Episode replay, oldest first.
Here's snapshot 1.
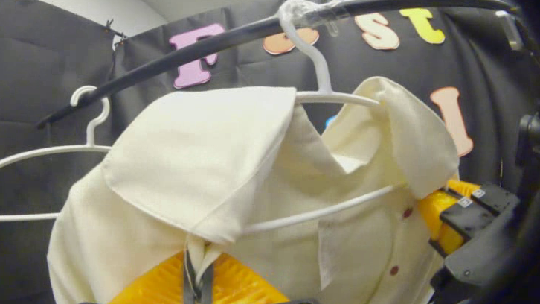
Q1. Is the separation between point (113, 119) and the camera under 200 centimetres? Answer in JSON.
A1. {"value": true}

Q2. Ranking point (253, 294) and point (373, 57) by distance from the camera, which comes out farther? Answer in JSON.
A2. {"value": "point (373, 57)"}

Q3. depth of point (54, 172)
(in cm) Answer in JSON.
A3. {"value_cm": 61.3}

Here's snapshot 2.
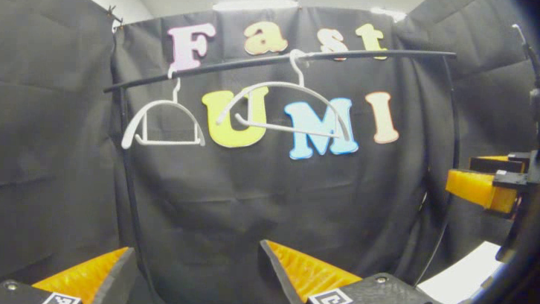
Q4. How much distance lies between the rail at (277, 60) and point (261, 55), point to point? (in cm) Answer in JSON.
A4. {"value_cm": 80.0}

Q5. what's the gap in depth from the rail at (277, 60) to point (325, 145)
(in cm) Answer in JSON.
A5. {"value_cm": 60.4}

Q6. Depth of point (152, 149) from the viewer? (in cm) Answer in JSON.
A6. {"value_cm": 105.1}

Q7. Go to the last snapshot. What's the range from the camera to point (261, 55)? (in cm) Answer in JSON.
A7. {"value_cm": 121.7}

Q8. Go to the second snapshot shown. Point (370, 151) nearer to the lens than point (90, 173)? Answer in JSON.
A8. {"value": false}

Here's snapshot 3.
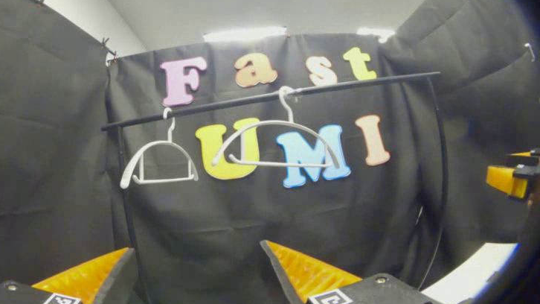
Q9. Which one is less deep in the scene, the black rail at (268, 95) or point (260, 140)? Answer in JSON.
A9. {"value": "black rail at (268, 95)"}

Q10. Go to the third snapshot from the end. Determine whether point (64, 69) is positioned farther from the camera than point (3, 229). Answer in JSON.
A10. {"value": true}

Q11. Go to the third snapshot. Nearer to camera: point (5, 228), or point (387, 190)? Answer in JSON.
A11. {"value": "point (5, 228)"}

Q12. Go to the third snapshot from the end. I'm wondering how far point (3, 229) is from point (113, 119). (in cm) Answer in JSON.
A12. {"value_cm": 79.6}

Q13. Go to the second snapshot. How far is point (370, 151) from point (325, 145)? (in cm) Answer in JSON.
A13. {"value_cm": 23.8}

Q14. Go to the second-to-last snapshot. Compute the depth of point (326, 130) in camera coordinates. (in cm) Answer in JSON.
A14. {"value_cm": 114.5}

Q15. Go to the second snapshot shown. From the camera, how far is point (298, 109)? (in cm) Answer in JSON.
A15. {"value_cm": 116.6}

